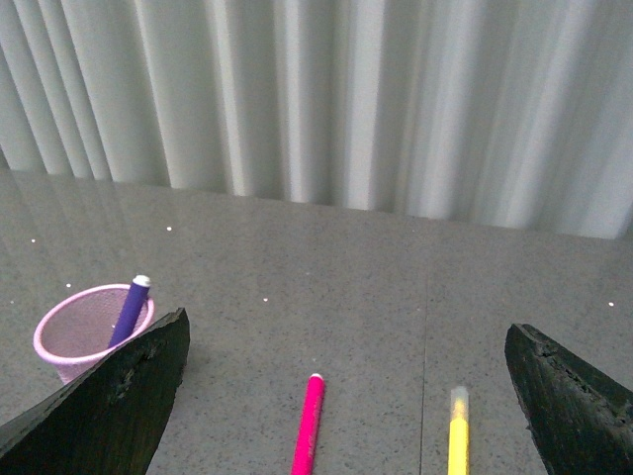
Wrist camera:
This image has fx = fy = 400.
how far left or right do the fingers have to go to be in line with the yellow marker @ (458, 439)
Answer in m. Count right as positive.
Answer:
+0.107
Measure how far the yellow marker @ (458, 439) sits above or below the gripper's centerline in the wrist view. Answer in m. Count down as positive.
Answer:
+0.230
How far forward until the jaws are level with the yellow marker @ (458, 439) (m)?
Answer:
0.120
